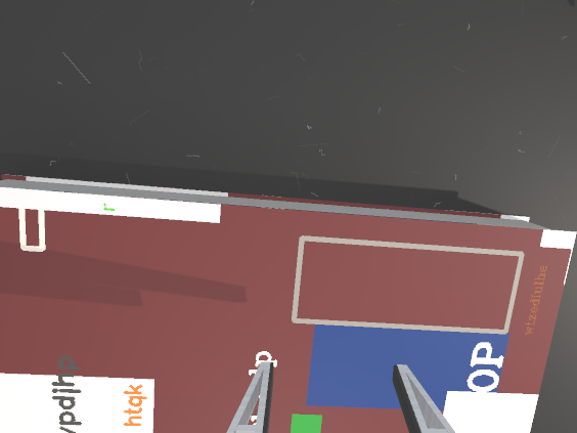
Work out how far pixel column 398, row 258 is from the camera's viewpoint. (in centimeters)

13.6

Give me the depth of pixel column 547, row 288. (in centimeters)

14.0

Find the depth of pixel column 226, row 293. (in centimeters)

13.5

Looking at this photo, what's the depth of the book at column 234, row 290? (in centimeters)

13.5

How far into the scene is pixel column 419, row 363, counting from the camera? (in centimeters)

14.4

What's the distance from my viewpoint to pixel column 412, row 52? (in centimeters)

14.9

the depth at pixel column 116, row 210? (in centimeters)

12.8

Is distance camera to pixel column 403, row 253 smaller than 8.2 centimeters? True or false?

False.

